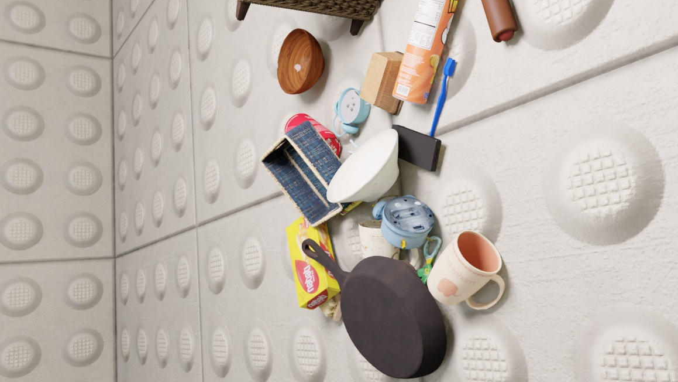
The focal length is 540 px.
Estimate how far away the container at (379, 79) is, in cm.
100.8
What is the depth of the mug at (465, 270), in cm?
83.2
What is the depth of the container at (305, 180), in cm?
110.1
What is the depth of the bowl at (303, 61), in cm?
122.2
